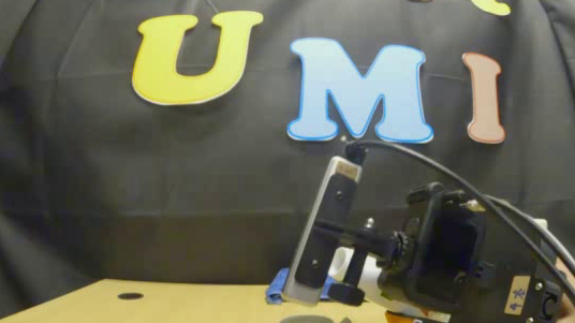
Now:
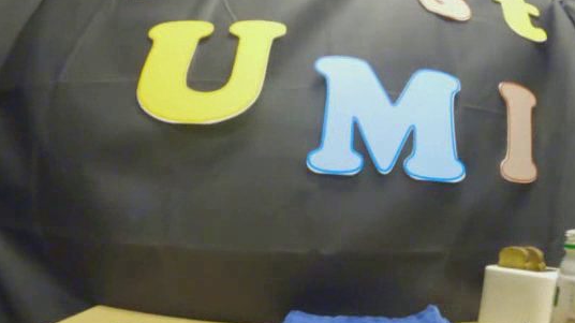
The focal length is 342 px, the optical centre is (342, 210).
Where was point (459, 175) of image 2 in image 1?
[428, 137]
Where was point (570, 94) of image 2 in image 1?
[535, 62]
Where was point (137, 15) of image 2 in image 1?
[126, 13]
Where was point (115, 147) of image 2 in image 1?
[114, 130]
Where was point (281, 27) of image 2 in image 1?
[258, 15]
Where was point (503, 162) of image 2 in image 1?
[470, 124]
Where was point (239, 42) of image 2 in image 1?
[221, 31]
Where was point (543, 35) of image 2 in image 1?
[506, 9]
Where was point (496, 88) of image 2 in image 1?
[460, 58]
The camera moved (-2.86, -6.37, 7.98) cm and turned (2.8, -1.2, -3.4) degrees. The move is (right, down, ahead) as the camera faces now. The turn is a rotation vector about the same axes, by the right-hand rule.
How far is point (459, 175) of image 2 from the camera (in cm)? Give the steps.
In image 1: (428, 137)
Lens distortion: too large to triangulate
Depth ≈ 80.4 cm
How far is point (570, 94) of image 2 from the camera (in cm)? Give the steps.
In image 1: (535, 62)
Lens distortion: too large to triangulate
Depth ≈ 89.1 cm
